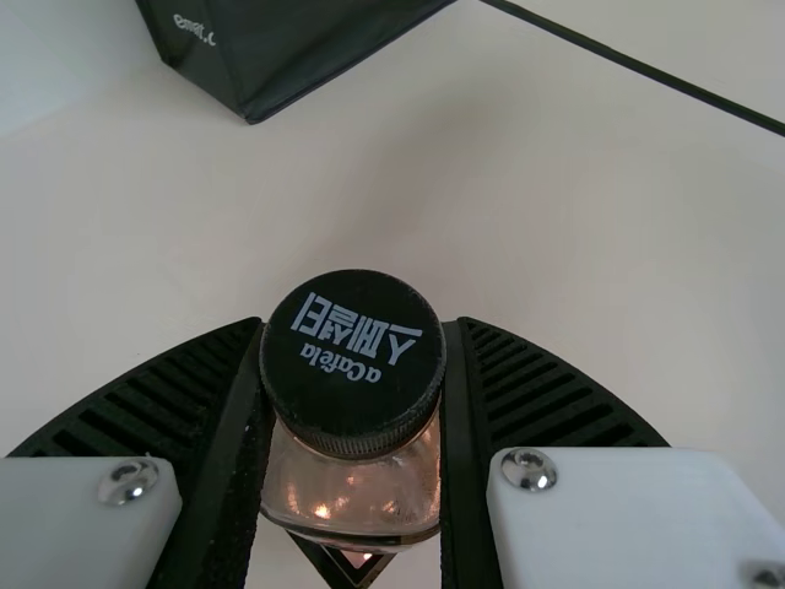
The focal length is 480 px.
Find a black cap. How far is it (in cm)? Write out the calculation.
Pixel: (352, 356)
Endpoints: (352, 270), (352, 458)
Apparent size = 458 - 270 = 188 px
Physical size ≈ 4.2 cm
Depth = focal length * physical size / apparent size = 480 * 4.2 / 188 = 10.7 cm
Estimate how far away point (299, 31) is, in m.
0.379
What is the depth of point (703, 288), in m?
0.308
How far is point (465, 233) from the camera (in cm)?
33.3
